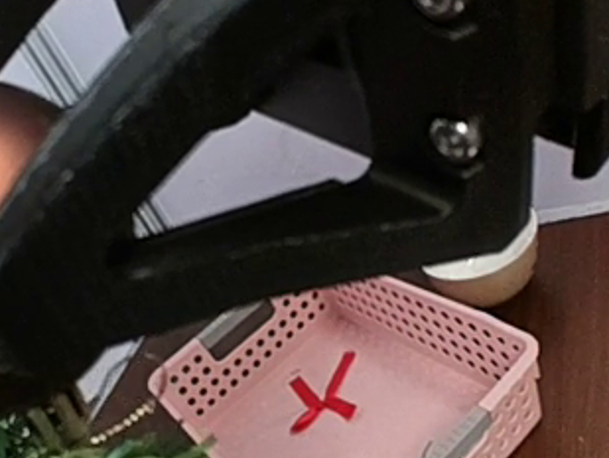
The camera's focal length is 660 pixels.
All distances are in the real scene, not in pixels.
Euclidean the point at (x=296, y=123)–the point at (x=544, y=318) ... 0.48 meters
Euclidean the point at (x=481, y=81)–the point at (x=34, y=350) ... 0.06 meters
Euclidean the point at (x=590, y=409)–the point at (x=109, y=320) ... 0.47 meters
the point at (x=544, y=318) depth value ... 0.56 meters
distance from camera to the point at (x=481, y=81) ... 0.08 meters
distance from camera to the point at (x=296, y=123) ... 0.14 meters
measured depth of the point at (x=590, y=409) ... 0.46 meters
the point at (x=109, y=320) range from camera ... 0.07 meters
